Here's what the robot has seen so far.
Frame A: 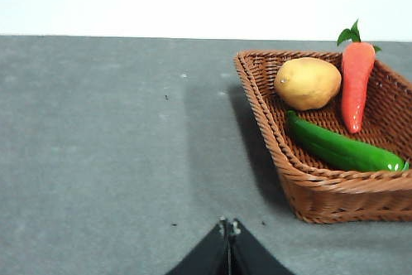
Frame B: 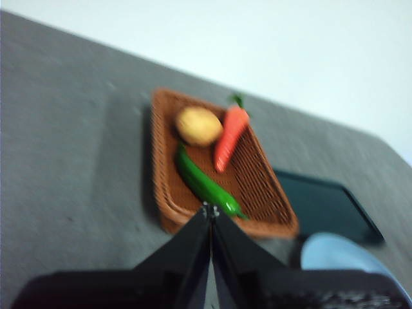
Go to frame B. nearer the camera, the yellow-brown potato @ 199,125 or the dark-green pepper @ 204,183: The dark-green pepper.
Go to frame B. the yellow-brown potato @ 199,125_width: 7.9 cm.
